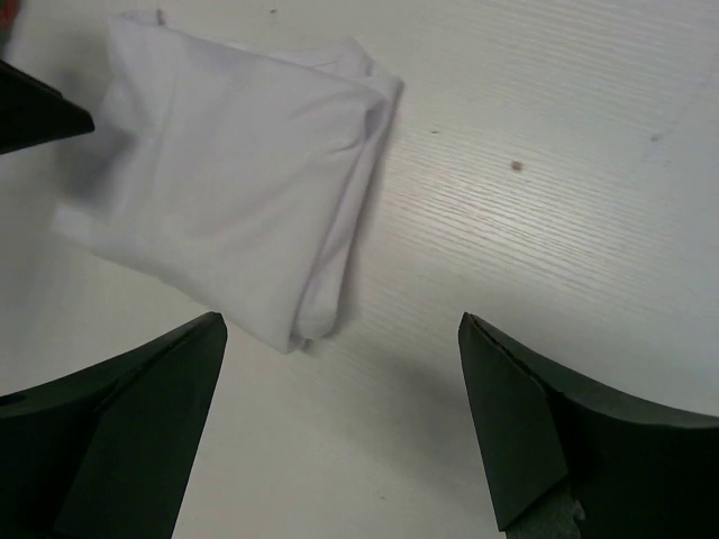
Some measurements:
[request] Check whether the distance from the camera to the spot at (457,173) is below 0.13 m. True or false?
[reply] False
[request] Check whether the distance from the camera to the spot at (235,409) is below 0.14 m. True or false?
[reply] False
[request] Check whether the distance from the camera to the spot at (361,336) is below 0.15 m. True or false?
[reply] False
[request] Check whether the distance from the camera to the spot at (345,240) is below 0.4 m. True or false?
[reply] True
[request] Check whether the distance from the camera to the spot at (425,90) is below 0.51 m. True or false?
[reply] True
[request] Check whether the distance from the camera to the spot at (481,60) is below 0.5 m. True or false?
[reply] True
